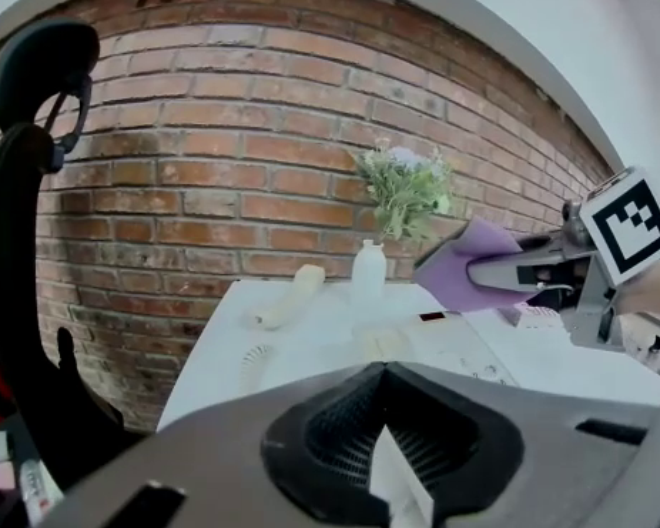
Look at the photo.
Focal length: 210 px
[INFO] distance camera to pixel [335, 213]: 0.46 m.
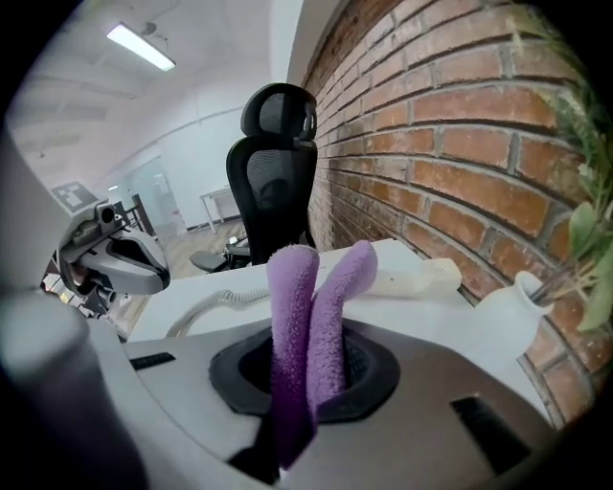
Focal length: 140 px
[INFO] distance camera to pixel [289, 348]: 0.06 m.
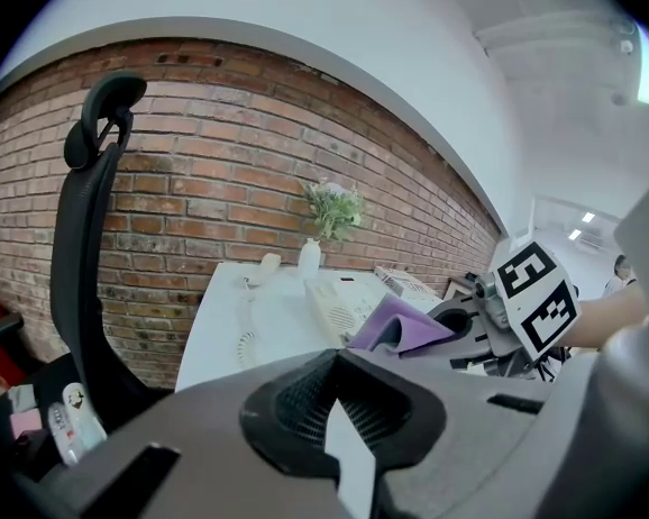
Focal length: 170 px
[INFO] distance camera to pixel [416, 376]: 0.06 m.
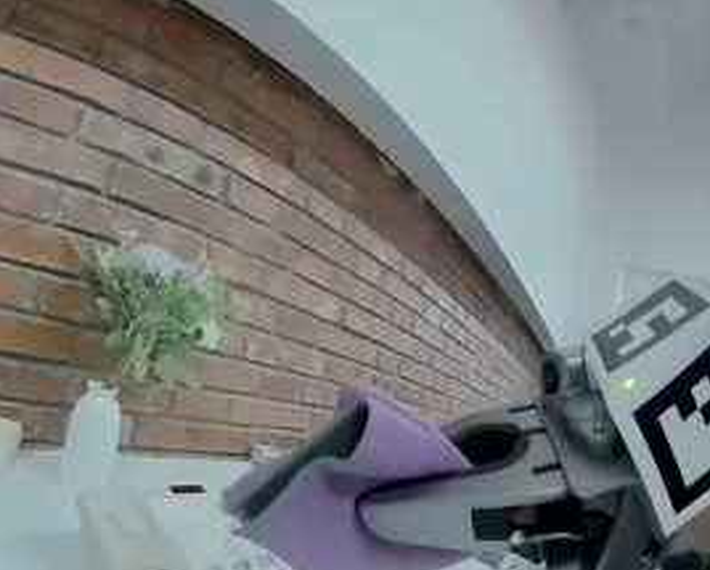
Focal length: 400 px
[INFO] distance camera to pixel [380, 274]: 1.02 m.
